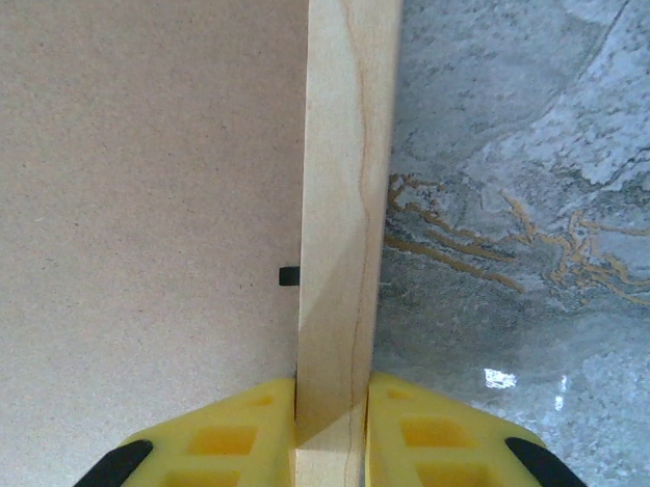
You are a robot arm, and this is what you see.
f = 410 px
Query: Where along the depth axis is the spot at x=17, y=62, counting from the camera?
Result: 3.8 in
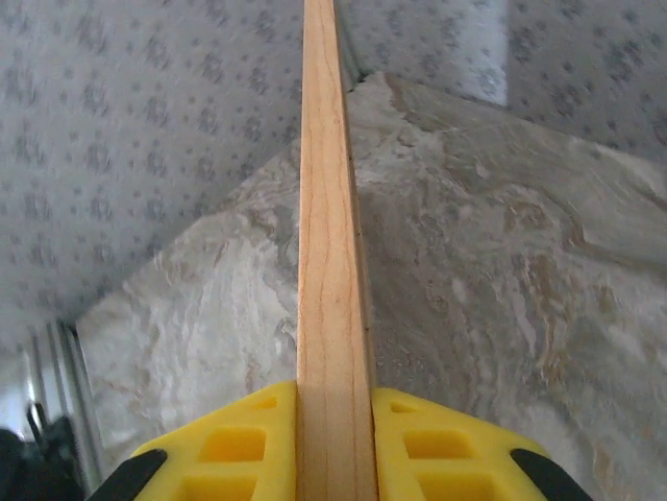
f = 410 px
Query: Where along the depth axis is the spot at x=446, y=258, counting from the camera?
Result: 18.8 in
